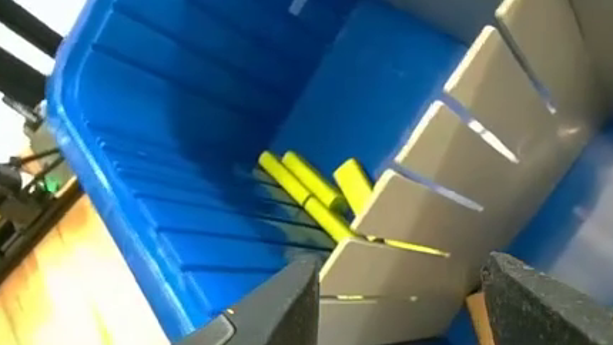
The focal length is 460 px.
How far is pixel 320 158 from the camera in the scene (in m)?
0.436

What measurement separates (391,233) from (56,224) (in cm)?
55.2

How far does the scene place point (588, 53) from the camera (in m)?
0.209

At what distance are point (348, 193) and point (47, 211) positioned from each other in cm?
41.9

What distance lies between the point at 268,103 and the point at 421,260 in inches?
10.44

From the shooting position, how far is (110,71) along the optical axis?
36.1cm

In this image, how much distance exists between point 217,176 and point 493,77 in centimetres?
25.4

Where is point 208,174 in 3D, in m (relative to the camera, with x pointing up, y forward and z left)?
(-0.002, 0.374, 0.075)

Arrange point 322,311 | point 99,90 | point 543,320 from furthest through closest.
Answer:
point 99,90 → point 322,311 → point 543,320

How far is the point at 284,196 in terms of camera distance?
0.421m

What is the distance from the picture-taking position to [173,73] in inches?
15.18

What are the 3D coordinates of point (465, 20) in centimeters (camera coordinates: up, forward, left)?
(10.4, 30.9, -10.9)

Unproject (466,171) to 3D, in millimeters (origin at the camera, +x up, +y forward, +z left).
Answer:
(0, 205, -74)

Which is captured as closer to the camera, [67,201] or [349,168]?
[349,168]

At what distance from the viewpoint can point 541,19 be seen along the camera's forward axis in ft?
0.563

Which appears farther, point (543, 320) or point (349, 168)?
point (349, 168)

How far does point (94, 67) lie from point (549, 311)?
35.5cm

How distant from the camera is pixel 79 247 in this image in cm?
58.0

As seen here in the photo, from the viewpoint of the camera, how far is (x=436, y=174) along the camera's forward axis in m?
0.191

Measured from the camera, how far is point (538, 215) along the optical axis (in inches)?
11.68

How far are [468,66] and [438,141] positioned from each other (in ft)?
0.103

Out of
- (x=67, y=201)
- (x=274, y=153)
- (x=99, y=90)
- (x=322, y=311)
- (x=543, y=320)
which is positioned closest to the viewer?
(x=543, y=320)

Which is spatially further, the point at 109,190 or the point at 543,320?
the point at 109,190
